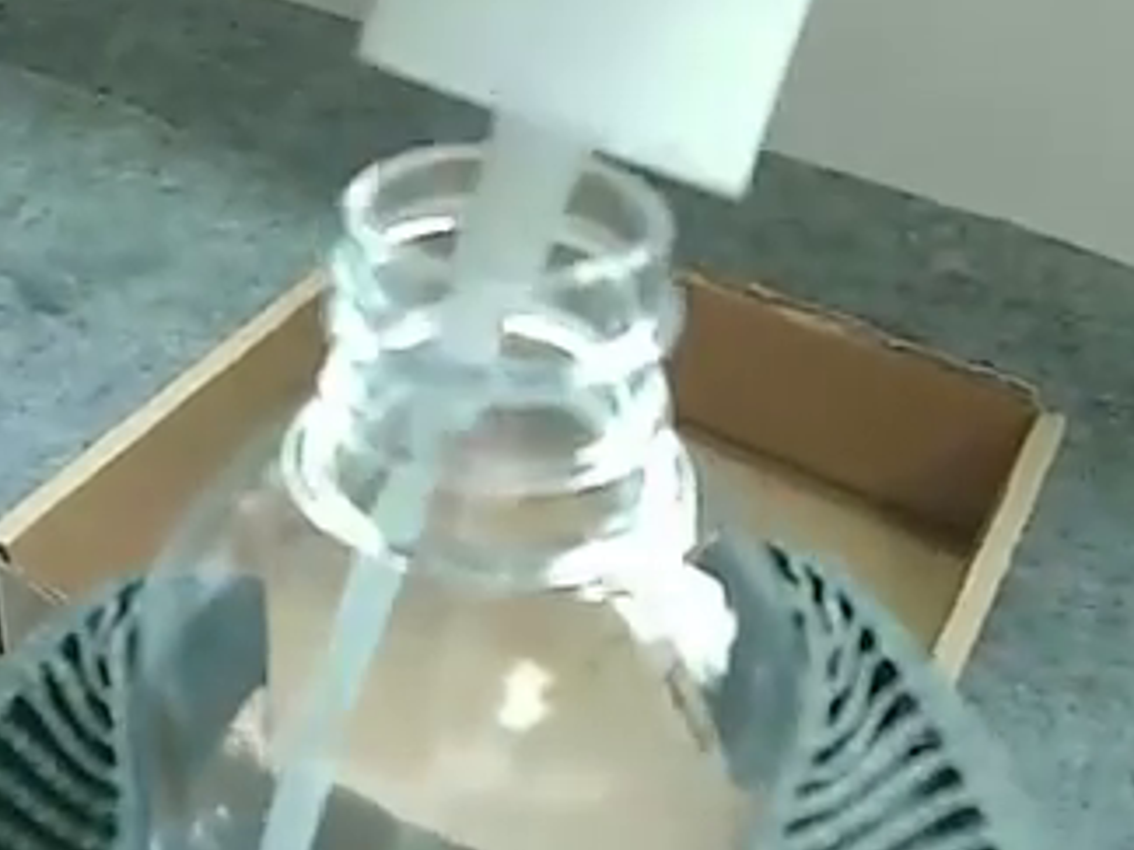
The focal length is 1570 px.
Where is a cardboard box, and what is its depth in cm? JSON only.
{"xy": [890, 456], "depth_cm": 35.3}
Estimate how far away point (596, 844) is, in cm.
9.3
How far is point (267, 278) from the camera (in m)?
0.413
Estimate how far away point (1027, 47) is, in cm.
43.9
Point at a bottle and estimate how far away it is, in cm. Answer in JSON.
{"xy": [456, 813], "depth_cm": 9.3}
